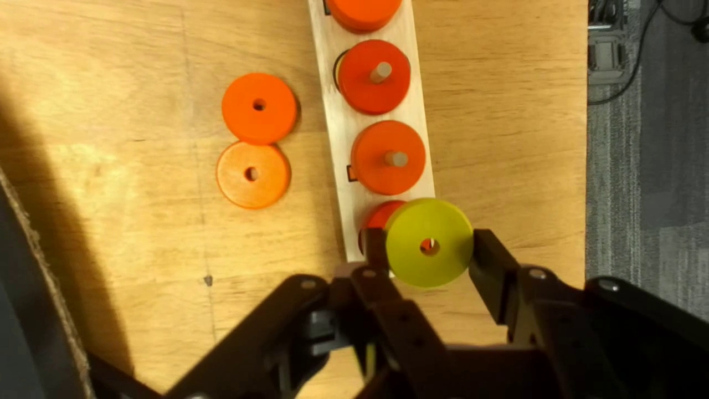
**Question:** Suppose the orange disc seen at <259, 108> leans over sideways onto the red disc seen at <373, 97>. Which side of the orange disc seen at <259, 108> should be propped, left or right, camera's view?
**Answer:** right

**Question:** With zero at the image's left edge, would a horizontal ruler reading at the orange disc seen at <259, 108> exceed one at the red disc seen at <373, 97>?
**Answer:** no

